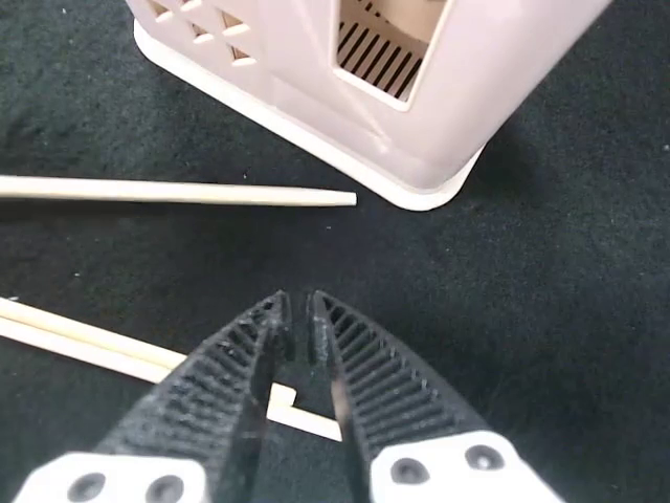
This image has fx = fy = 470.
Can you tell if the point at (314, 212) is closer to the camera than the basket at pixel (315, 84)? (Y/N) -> N
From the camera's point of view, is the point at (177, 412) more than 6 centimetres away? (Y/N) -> Y
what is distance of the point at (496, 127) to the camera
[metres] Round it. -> 0.12 metres
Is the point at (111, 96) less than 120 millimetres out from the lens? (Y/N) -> N
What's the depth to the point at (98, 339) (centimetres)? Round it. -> 16 centimetres
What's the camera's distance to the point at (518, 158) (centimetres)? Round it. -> 18 centimetres
